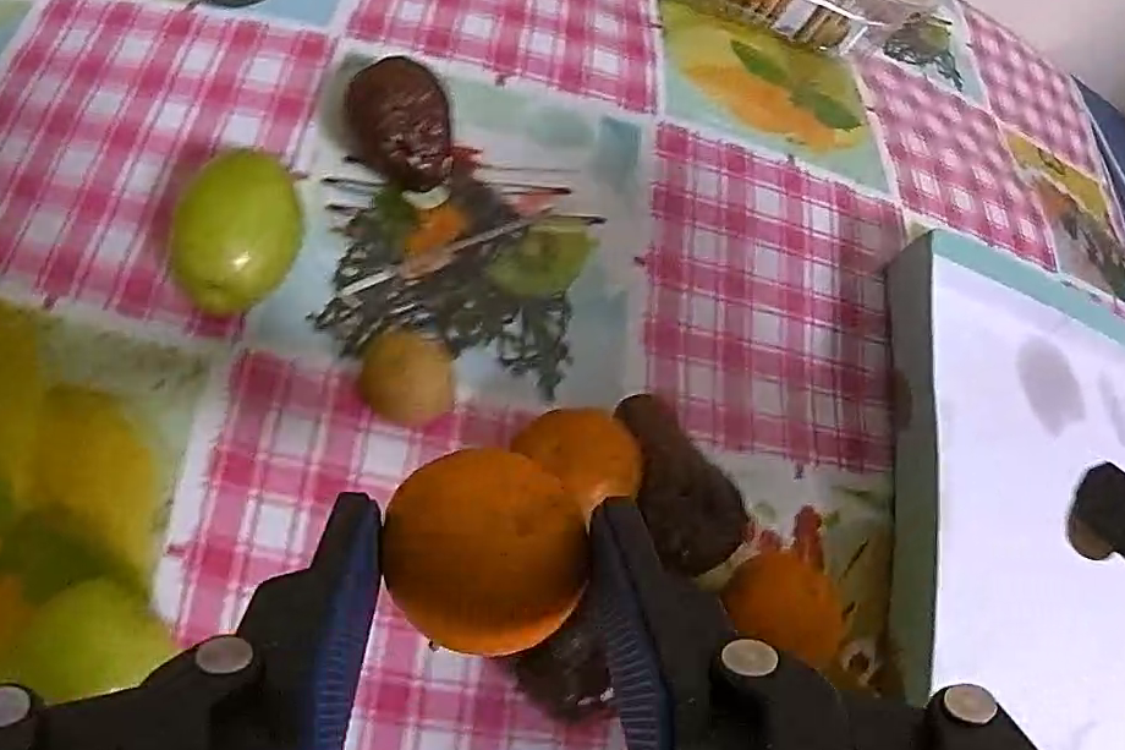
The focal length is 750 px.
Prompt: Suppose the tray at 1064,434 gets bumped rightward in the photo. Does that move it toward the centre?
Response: no

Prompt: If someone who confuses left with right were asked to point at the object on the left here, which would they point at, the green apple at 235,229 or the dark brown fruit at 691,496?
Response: the dark brown fruit

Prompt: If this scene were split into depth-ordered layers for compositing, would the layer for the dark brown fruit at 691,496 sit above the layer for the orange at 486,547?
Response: no

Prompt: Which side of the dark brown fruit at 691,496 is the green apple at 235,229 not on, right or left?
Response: right

